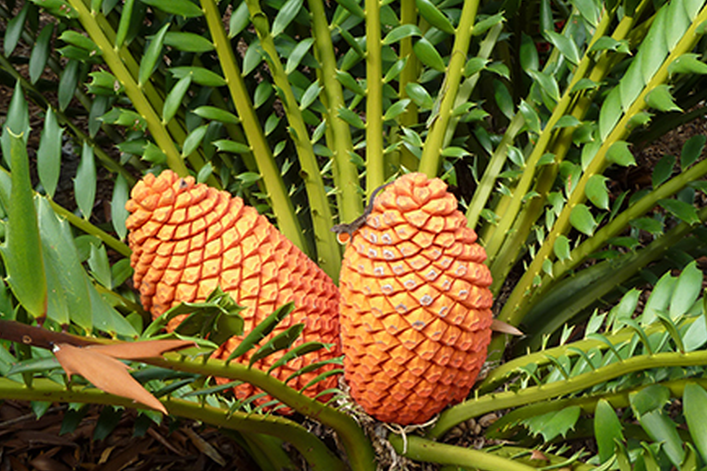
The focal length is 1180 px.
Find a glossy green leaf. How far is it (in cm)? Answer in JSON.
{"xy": [23, 237], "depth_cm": 108.5}
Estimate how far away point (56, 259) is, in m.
1.183
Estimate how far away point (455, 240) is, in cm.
154.8
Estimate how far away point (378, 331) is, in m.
1.546
